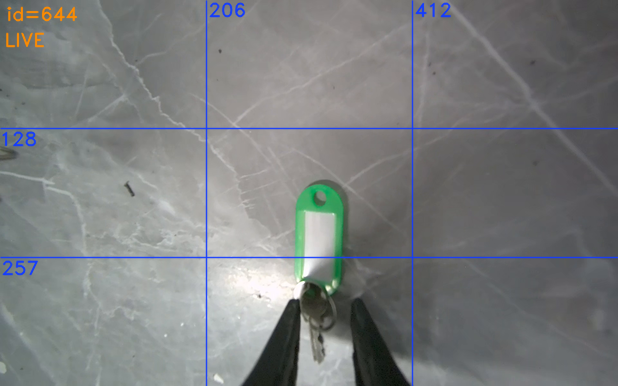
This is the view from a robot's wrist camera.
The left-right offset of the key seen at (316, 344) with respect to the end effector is 0.2 centimetres to the left.
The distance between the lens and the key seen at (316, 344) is 10.2 centimetres.
